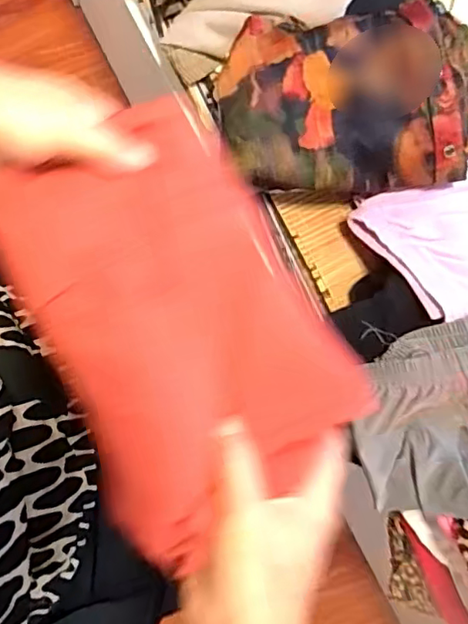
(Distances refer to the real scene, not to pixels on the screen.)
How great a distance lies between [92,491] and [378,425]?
28.8cm

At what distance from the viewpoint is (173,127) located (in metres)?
0.293

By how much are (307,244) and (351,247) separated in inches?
2.09

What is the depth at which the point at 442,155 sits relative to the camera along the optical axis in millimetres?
600

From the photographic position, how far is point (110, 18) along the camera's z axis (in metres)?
1.005

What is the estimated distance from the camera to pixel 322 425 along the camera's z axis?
0.332 m

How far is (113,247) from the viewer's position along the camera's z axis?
0.276 m

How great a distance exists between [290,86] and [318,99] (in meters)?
0.035

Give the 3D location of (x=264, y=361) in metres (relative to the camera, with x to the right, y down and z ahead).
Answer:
(0.013, 0.023, 0.314)

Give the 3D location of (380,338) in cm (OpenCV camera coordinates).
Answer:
(14.5, 1.8, 61.4)

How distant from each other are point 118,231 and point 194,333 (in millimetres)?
68

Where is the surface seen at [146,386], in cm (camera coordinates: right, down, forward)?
(-4.8, 3.5, 28.1)

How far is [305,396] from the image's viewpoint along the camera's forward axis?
32.8 cm

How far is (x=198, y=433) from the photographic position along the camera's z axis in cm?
29.4

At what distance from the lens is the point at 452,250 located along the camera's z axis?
24.61 inches

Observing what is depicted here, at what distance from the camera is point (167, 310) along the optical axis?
0.284m

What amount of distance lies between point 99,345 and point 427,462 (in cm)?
42.2

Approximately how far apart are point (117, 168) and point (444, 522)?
51.1cm
